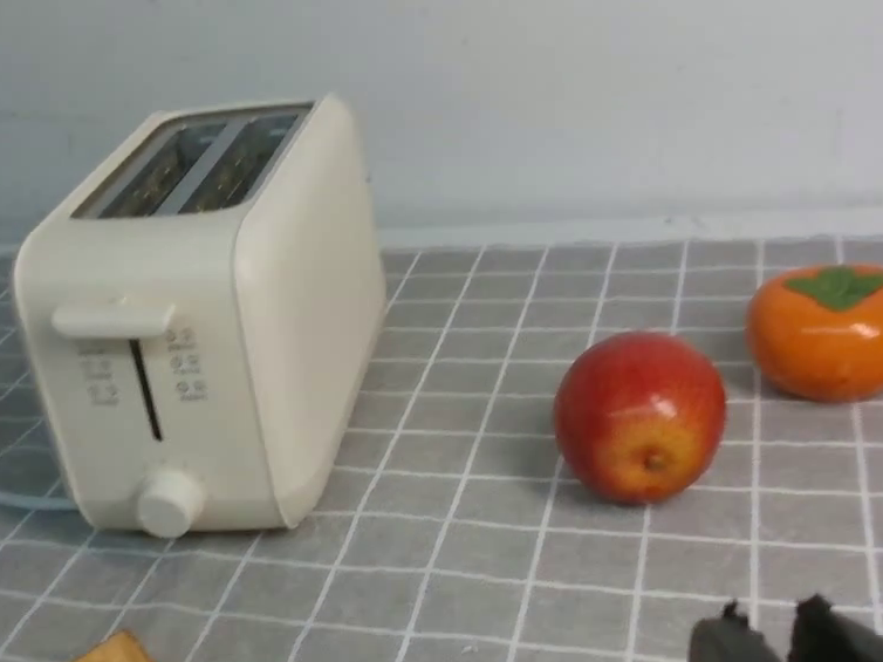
**From the camera's view, which side of the orange fruit at x=837, y=315 should you push, left or right, to slide it away from the red apple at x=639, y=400?**
Left

**If the robot grabbed the orange fruit at x=837, y=315 when it meant to grab the red apple, did it err to the right or left?**
Right

